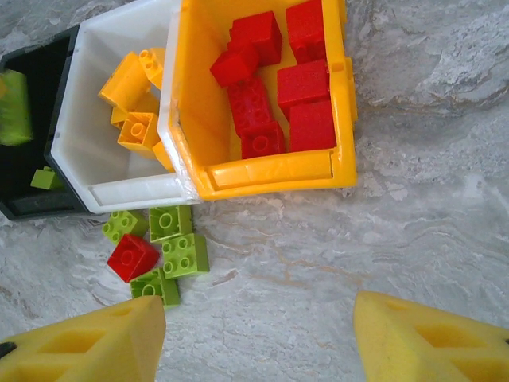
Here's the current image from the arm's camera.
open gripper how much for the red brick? 0.037 meters
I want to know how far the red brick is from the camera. 0.269 meters
